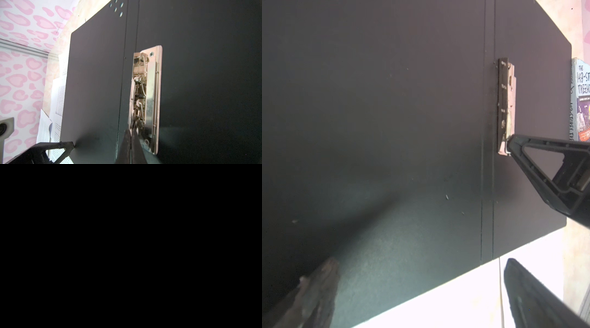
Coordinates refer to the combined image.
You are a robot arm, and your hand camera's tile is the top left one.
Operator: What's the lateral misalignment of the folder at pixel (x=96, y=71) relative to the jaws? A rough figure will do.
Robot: 6 cm to the left
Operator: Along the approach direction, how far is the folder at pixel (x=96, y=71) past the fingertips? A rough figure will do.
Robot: 10 cm
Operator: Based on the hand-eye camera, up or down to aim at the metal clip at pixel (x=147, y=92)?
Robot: Up
